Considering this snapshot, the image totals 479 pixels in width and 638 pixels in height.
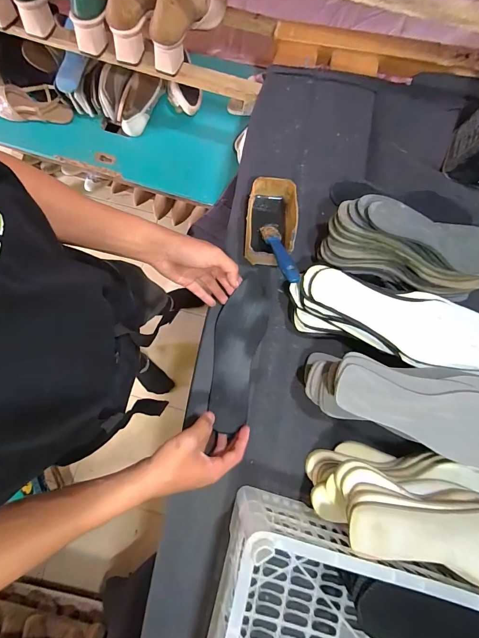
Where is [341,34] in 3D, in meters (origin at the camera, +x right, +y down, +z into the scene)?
(0.187, -0.539, 0.599)

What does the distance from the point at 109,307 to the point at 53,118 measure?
761 millimetres

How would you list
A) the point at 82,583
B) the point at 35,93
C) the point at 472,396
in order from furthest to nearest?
1. the point at 82,583
2. the point at 35,93
3. the point at 472,396

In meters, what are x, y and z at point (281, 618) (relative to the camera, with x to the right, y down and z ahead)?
(0.053, 0.415, 0.495)

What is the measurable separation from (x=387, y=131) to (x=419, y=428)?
0.52m

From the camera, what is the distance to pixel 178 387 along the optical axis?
1.34 m

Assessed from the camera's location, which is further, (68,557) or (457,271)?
(68,557)

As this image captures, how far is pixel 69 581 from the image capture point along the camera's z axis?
1.20 m

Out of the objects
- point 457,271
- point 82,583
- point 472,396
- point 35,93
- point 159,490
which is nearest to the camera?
point 159,490

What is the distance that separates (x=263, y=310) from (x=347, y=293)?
0.428 feet

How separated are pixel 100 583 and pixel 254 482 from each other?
1.10 metres

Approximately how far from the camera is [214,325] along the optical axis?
545 mm

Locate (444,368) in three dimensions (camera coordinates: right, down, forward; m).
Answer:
(0.283, 0.066, 0.496)

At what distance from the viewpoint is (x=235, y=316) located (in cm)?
53.8

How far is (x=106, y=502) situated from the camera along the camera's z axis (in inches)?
14.29

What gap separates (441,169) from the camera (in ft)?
1.95

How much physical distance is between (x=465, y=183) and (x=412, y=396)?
39.4 centimetres

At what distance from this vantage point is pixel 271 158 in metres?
0.58

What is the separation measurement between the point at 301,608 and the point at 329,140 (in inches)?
29.34

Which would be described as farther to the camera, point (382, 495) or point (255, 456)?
point (255, 456)

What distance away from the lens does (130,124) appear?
79.1 cm

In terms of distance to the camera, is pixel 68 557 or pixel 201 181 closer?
pixel 201 181

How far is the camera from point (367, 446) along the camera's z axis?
0.55 meters
